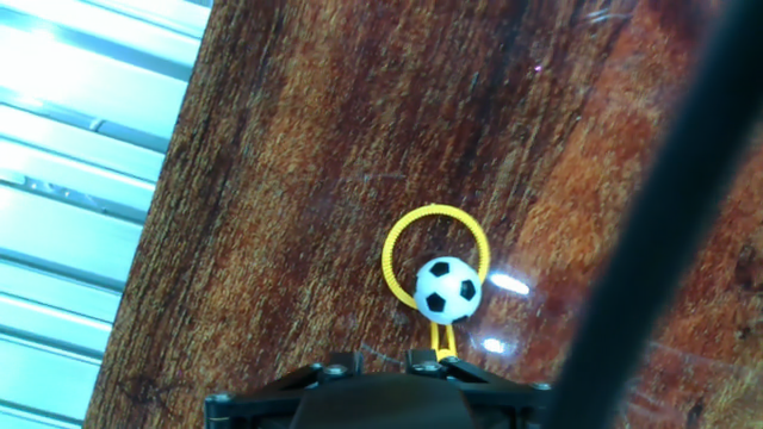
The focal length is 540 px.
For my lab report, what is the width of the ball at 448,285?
Somewhere near 3.3 cm.
